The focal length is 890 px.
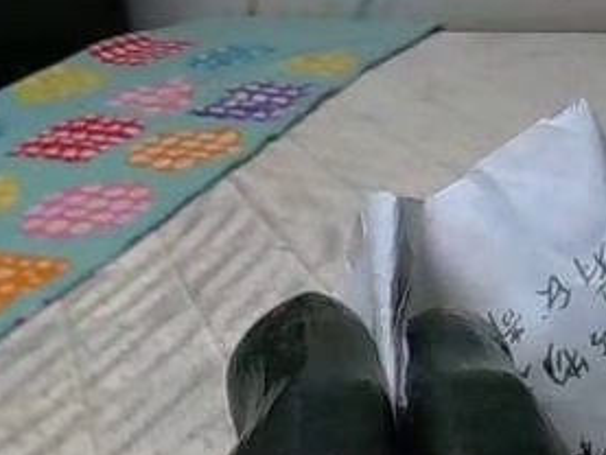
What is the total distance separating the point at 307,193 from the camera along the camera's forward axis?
82.7cm

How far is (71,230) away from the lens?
80.9 centimetres

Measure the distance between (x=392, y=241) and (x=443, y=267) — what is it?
0.038ft

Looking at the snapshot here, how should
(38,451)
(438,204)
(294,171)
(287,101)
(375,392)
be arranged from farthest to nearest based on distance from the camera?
1. (287,101)
2. (294,171)
3. (38,451)
4. (438,204)
5. (375,392)

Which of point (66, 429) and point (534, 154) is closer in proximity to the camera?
point (534, 154)

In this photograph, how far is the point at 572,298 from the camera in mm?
107

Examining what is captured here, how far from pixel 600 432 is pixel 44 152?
0.964 meters

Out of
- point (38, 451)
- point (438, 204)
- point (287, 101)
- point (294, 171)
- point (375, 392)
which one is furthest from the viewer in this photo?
point (287, 101)

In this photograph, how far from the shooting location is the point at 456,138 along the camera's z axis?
3.006ft

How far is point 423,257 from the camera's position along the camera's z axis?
0.113m

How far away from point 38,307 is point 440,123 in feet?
1.581

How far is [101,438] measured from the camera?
1.683ft

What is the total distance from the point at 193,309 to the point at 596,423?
557mm

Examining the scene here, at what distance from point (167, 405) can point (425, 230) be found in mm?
447

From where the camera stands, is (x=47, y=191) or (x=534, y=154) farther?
(x=47, y=191)

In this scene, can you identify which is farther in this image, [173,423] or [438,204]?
[173,423]

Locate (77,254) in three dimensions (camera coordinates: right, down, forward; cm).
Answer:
(-19.3, 2.5, 75.9)

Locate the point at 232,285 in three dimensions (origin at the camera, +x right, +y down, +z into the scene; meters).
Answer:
(-0.054, 0.046, 0.678)

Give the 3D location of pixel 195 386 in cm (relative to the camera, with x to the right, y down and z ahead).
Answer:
(-6.8, 10.1, 55.4)

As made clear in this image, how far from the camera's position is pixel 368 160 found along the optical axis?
0.885 m

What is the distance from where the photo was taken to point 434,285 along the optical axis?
11.0cm

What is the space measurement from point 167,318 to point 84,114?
536mm

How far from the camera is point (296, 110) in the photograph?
104.2 cm
